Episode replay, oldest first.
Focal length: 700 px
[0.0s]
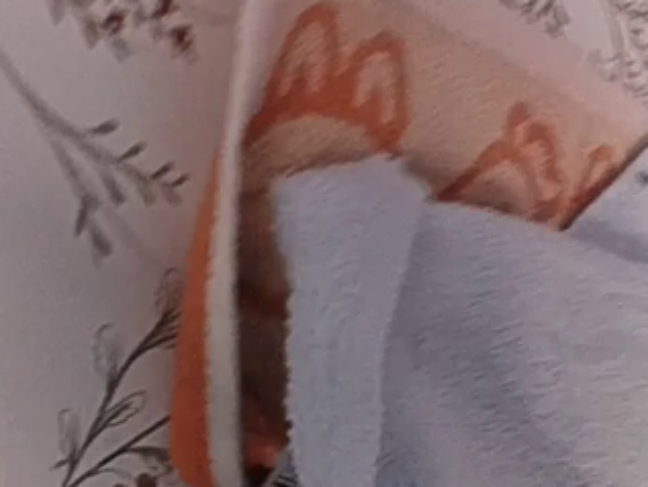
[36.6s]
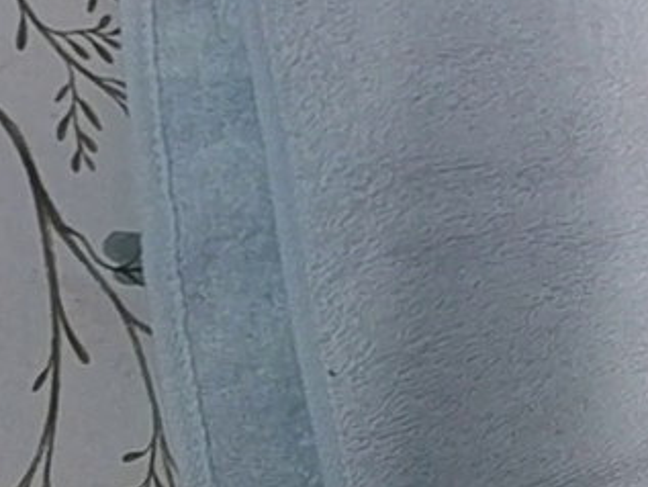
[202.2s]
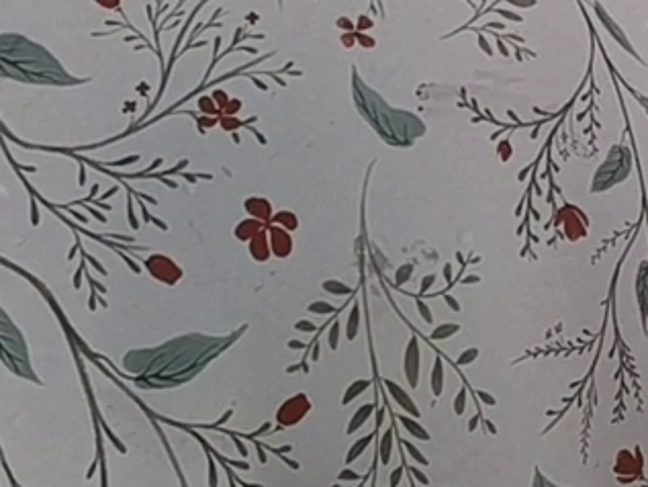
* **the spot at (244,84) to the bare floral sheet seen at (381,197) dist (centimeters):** 5.0
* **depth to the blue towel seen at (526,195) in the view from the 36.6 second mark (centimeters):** 16.8
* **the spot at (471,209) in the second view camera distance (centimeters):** 16.1
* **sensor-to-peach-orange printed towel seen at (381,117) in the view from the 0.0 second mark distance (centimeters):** 15.1
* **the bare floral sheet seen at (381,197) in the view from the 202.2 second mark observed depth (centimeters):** 19.4
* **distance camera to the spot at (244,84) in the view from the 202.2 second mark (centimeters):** 19.3
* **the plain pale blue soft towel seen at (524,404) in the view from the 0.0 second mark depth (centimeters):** 13.8
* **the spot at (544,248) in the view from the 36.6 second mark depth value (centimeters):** 16.9
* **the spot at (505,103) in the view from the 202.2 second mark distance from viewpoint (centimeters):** 21.0
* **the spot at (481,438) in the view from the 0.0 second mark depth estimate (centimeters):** 12.9
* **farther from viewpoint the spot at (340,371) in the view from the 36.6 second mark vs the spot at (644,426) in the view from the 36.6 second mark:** spot at (644,426) in the view from the 36.6 second mark
